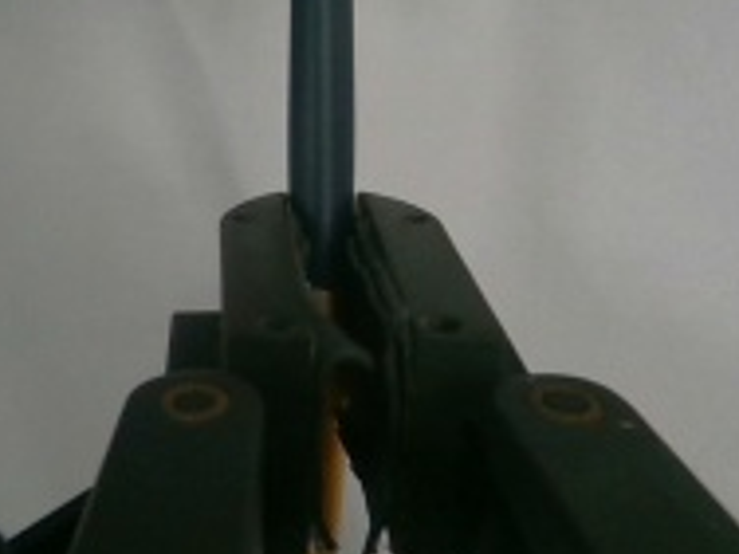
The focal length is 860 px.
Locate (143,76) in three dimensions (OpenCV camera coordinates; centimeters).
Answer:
(-4.4, -3.9, 16.0)

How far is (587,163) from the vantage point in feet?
0.525

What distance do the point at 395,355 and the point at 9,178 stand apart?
0.108m

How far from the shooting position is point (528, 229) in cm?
15.9

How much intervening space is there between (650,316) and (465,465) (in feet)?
0.288

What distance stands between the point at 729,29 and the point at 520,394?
0.113 metres

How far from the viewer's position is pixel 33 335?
156mm

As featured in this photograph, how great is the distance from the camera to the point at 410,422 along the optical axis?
79mm

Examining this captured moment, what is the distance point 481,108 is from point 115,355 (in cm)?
8.2

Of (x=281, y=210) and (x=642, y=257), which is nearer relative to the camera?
(x=281, y=210)

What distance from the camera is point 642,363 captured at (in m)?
0.157

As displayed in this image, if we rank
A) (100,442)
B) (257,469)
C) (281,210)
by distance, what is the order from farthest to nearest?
(100,442)
(281,210)
(257,469)

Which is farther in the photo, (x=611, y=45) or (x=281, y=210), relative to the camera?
(x=611, y=45)

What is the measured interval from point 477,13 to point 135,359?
0.091 m

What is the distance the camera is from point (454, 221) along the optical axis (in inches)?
6.25

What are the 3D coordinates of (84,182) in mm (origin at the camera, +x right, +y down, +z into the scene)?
(-55, -18, 158)

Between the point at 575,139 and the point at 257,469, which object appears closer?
the point at 257,469

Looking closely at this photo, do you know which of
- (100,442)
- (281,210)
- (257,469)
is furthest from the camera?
(100,442)

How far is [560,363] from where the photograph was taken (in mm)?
157

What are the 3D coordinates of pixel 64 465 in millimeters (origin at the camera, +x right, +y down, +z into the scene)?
(-57, 35, 154)

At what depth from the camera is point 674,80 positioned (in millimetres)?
162

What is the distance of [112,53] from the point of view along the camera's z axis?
160mm
